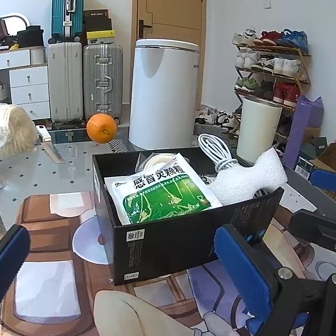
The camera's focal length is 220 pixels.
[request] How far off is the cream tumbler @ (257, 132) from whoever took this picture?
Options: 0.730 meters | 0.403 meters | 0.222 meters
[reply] 0.403 meters
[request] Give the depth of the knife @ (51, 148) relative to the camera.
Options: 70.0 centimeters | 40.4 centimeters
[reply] 40.4 centimeters
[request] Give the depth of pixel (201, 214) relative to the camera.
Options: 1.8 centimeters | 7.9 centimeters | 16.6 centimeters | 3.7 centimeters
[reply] 16.6 centimeters
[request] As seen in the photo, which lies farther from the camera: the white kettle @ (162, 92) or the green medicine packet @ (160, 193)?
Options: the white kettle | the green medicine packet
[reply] the white kettle
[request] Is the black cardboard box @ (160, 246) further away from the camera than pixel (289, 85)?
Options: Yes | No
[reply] No
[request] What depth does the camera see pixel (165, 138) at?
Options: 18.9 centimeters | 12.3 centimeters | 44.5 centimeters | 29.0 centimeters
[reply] 44.5 centimeters
